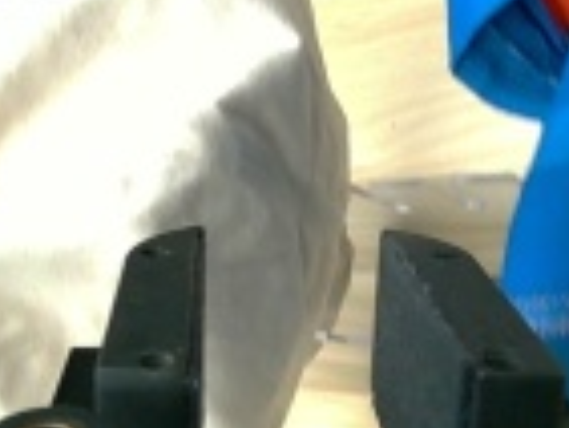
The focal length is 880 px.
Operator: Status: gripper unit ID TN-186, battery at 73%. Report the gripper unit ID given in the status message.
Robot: The gripper unit ID is TN-186.
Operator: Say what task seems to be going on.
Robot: Reaching to grasp the pale fabric-like item.
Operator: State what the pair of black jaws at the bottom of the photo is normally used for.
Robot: They are normally used to grip and hold objects.
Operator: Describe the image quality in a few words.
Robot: Blurry and low resolution, with overexposed highlights.
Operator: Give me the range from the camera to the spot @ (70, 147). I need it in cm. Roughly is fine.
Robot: 24 centimeters
